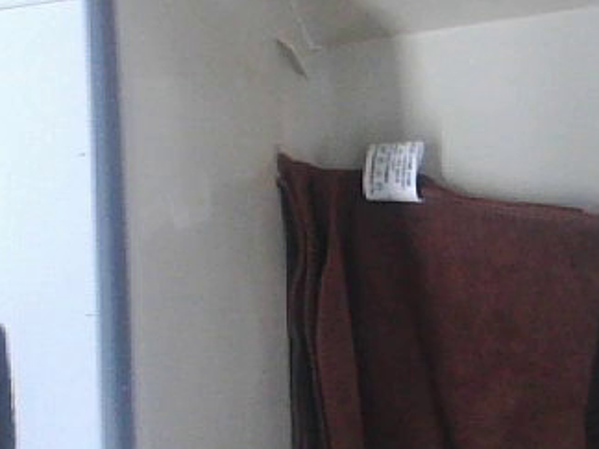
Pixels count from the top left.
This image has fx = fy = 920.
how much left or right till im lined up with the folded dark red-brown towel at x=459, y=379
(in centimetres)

Something like 7.2 cm right.

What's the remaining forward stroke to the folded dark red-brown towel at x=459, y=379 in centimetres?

About 21.6 cm.

